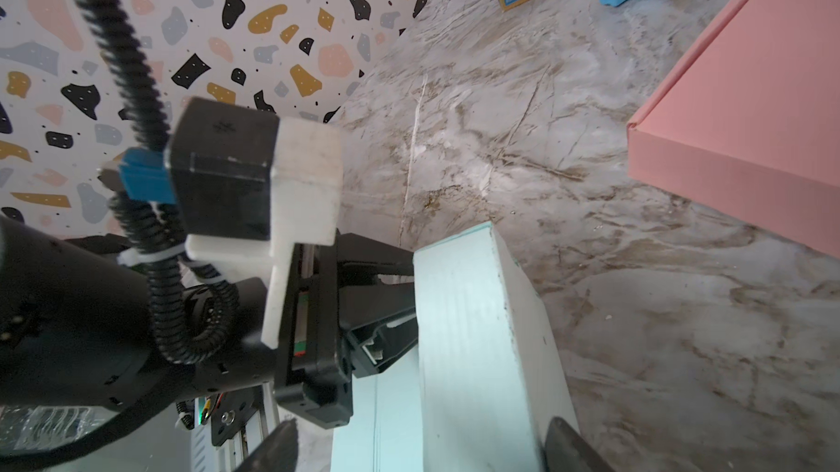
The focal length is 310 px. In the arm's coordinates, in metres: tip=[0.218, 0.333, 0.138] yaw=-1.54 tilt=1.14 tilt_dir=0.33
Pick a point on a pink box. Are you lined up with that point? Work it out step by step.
Pink box: at (751, 132)
Spot straight below the gripper: (441, 440)
Gap right in the image ≈ 0.143 m
Gap up in the image ≈ 0.120 m
Image right, in the arm's axes = (cos(yaw), sin(yaw)) = (cos(-1.54), sin(-1.54)) = (0.031, -1.000)
Image up, in the arm's axes = (-sin(yaw), cos(yaw)) = (1.000, 0.031)
Move = gap right · image right + gap up · image up = 0.143 · (0.031, -1.000) + 0.120 · (1.000, 0.031) = (0.124, -0.139) m
Goal = tip + move = (0.218, 0.333) + (0.124, -0.139) = (0.342, 0.194) m
Length of the move = √(0.124² + (-0.139)²) = 0.186 m
Lined up (within 0.02 m)? 0.186 ≥ 0.02, so no
